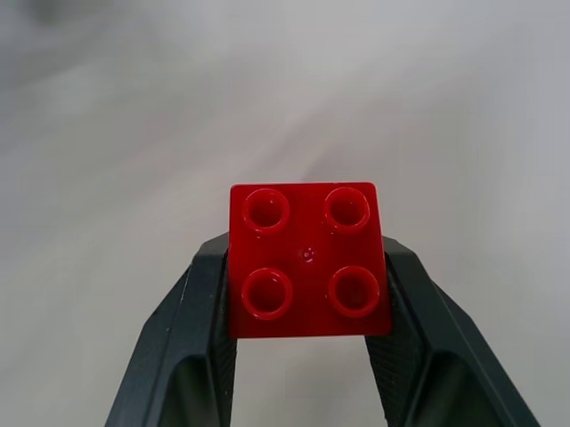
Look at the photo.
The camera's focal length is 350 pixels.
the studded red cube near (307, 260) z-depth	7.2 centimetres
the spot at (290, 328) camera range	6.9 centimetres
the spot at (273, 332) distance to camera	6.9 centimetres
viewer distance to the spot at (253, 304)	6.8 centimetres
